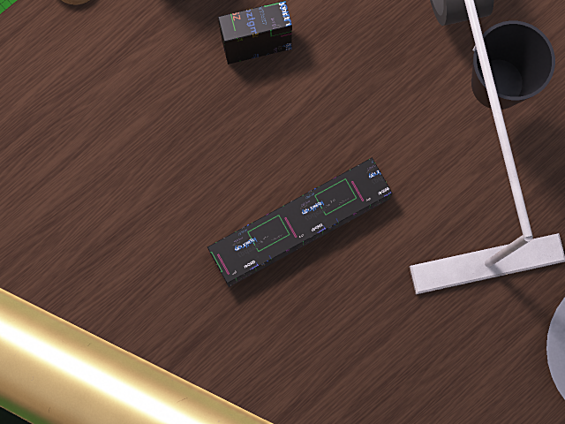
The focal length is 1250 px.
Looking at this photo, what's the depth of the cup @ [514, 63]?
[1] 0.6m
[2] 1.2m
Answer: 2
distance from camera to the box @ [256, 32]?
[1] 0.4m
[2] 1.3m
[3] 0.9m
[4] 0.6m
Answer: 2
Is it more than 1m from the camera to pixel [181, 368]?
[1] Yes
[2] No
Answer: 1
How far does the camera sit from pixel [458, 267]?
[1] 0.6m
[2] 1.3m
Answer: 2
Would pixel [51, 96] be more than 2.6m from the camera in this shot?
[1] Yes
[2] No
Answer: 2
I'm checking: pixel [519, 65] further than 0.58m from the camera?
[1] Yes
[2] No
Answer: 1
depth of pixel [309, 234]
[1] 1.3m
[2] 0.6m
[3] 2.6m
Answer: 1
